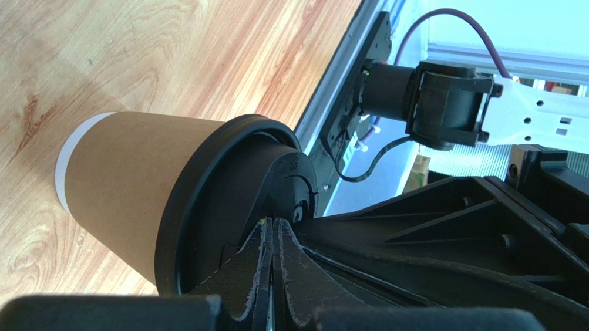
Input: What distance separates the spot at pixel x=104, y=195 from the camera?
Output: 13.9 cm
Input: What distance separates the spot at pixel x=10, y=218 from the camera?
Output: 15.6 cm
Input: What distance separates the spot at pixel x=8, y=280 from the camera?
Output: 16.2 cm
Input: What distance separates the spot at pixel x=146, y=141 from the camera?
Output: 14.0 cm
Input: What distance separates the spot at pixel x=120, y=209 from the camera?
Output: 13.1 cm
Input: What distance separates the spot at pixel x=30, y=275 from the camera?
Output: 17.0 cm
Input: Does the spot at pixel x=60, y=161 sit beyond the 10 cm mark from the camera? True or false?
Output: True
